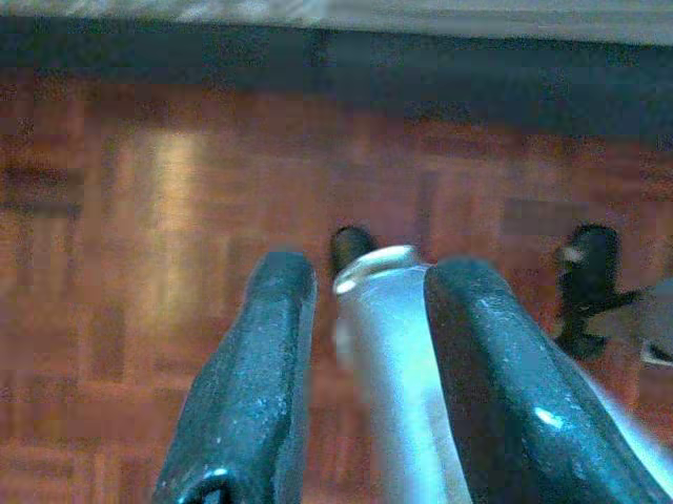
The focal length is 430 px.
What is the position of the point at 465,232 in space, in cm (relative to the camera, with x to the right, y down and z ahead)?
(18.5, -2.8, 63.2)

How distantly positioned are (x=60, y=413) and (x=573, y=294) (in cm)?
82.7

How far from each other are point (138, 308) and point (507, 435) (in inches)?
27.59

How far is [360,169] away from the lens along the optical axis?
63.9 centimetres

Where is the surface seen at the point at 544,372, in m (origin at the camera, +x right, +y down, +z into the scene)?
(0.030, 0.018, 0.061)

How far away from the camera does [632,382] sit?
645 mm

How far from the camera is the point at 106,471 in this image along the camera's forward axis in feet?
2.273

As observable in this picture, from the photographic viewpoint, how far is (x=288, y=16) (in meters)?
0.376

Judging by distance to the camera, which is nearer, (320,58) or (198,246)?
(320,58)

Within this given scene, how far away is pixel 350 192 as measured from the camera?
2.104ft

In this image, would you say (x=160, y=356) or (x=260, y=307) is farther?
(x=160, y=356)

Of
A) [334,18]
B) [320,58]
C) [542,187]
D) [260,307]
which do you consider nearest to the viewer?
[260,307]

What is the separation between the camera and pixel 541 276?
0.636 metres

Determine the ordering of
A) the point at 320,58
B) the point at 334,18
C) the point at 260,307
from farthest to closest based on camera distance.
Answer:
1. the point at 320,58
2. the point at 334,18
3. the point at 260,307

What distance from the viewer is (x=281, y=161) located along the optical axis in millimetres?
639

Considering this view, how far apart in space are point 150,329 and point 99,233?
0.173m

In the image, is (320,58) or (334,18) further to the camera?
(320,58)

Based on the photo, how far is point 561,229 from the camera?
629 mm

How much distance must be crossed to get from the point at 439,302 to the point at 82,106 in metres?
0.735

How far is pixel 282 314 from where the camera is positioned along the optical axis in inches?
2.75

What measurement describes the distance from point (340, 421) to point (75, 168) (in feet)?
1.893

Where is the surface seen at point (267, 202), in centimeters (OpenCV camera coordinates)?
(-11.3, -7.5, 64.3)
